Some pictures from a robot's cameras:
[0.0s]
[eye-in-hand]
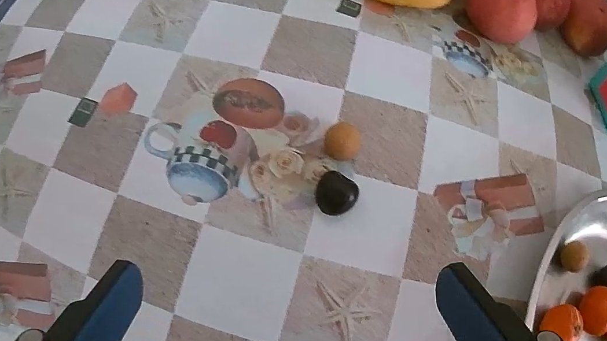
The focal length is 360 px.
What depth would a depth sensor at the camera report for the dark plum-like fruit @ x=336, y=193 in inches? I'd say 8.5 inches.
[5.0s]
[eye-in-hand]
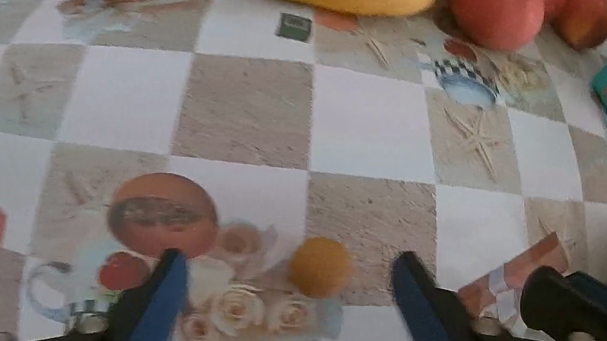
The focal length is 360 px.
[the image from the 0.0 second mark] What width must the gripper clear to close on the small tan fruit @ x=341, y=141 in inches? The small tan fruit @ x=341, y=141: about 1.0 inches.
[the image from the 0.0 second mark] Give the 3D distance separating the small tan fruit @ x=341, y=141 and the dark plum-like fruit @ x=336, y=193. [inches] Estimated: 1.4 inches.
